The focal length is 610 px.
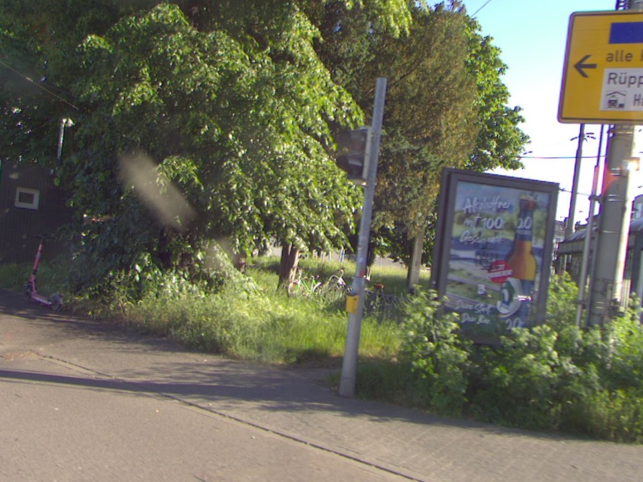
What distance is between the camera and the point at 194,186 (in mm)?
9336

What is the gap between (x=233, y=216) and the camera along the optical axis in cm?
973

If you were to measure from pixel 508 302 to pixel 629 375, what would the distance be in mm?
1478

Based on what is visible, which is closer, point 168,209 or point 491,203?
point 491,203

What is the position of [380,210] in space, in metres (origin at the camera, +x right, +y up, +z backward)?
(1.39, 0.69, -14.59)

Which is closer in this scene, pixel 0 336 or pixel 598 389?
pixel 598 389

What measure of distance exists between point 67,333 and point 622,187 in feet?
24.6

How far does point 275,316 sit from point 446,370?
3.36 m

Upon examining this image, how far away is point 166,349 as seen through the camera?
26.7 feet

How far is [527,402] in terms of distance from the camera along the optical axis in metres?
6.62

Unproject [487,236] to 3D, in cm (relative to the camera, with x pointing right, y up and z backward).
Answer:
(192, 5, -723)

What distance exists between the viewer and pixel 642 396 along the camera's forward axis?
6671 mm

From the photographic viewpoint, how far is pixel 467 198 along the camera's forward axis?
7.18 meters

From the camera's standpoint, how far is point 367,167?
689cm

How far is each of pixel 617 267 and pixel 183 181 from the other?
240 inches

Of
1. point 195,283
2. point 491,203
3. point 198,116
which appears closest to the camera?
point 491,203

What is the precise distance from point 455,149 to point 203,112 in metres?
8.18

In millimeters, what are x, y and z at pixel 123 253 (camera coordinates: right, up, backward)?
(-3456, -207, -10508)

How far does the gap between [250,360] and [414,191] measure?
7.79 m

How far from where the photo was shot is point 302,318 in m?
9.45

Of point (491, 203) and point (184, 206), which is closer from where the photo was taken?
point (491, 203)

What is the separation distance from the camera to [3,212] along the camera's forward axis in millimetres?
13771

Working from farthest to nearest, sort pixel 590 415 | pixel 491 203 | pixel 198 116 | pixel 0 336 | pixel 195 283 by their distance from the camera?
pixel 195 283, pixel 198 116, pixel 0 336, pixel 491 203, pixel 590 415
